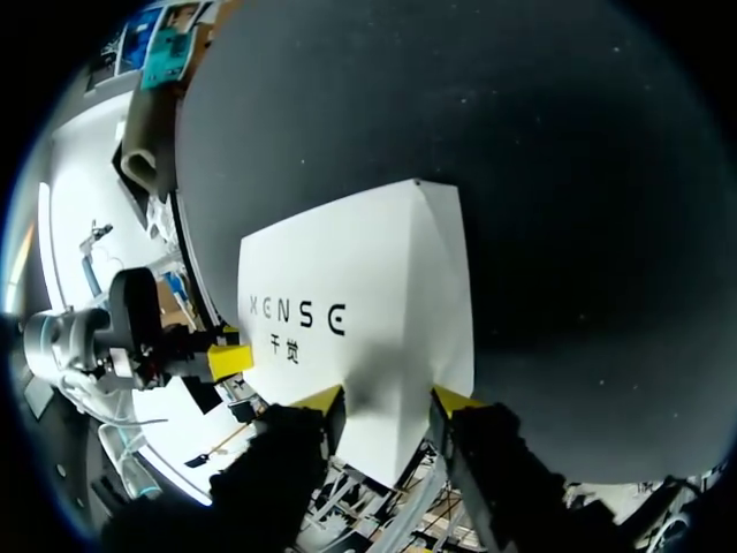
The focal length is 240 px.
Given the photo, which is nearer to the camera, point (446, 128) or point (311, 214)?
point (446, 128)

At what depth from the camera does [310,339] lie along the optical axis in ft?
0.44

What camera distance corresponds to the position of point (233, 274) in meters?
0.36

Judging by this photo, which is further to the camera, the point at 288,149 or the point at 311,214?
the point at 288,149

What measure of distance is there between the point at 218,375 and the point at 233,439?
9.686ft

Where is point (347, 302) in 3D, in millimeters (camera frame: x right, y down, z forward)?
(-18, 4, 114)

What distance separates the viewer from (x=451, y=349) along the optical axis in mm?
116

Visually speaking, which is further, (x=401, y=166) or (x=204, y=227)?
(x=204, y=227)

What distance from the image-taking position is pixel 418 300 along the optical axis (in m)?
0.10

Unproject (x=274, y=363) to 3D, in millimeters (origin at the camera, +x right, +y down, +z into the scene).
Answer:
(-84, 53, 167)

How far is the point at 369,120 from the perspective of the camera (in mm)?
124

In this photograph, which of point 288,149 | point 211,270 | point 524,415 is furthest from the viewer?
point 211,270

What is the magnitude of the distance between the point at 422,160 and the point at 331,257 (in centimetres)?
7.4

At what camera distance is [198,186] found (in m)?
0.36

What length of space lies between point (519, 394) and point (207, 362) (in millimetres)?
235

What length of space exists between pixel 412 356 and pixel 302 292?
3.07 inches

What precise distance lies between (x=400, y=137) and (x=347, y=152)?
4.2cm

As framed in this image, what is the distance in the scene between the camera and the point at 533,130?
0.08 metres

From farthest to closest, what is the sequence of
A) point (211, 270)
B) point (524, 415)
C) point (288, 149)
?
point (211, 270) > point (288, 149) > point (524, 415)

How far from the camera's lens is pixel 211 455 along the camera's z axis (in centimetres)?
168.1

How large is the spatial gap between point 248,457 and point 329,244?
10.3cm

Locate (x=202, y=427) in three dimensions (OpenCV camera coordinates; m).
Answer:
(-2.362, 1.736, 2.099)

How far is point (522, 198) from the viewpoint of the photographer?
9.8 cm
